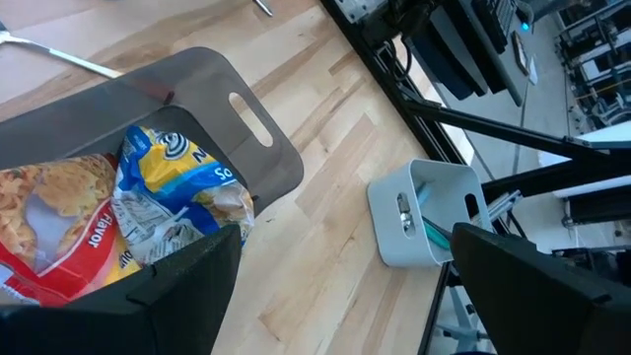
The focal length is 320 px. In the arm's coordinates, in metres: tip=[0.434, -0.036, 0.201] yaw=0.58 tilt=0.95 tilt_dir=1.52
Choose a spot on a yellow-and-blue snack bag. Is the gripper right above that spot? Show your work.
Yellow-and-blue snack bag: at (180, 195)
Going straight down, the gripper lands at: (166, 275)
Offset right in the picture ~ -0.026 m, after correcting for the viewing angle (in raw pixels, the point is right of the landing spot)
Offset up in the picture ~ 0.037 m
Picture right, in the arm's axes = (cos(yaw), sin(yaw)) = (cos(0.58), sin(0.58)) = (0.836, 0.548)
Picture up, in the arm's axes = (-sin(yaw), cos(yaw)) = (-0.548, 0.836)
Move = offset right * picture right + offset up * picture up = -0.026 * (0.836, 0.548) + 0.037 * (-0.548, 0.836) = (-0.042, 0.017) m
Target = tip + move = (0.434, -0.036) + (-0.042, 0.017) = (0.392, -0.019) m
Distance to move = sqrt((-0.042)**2 + 0.017**2) = 0.045 m
Lined up (within 0.02 m)? 0.045 >= 0.02, so no
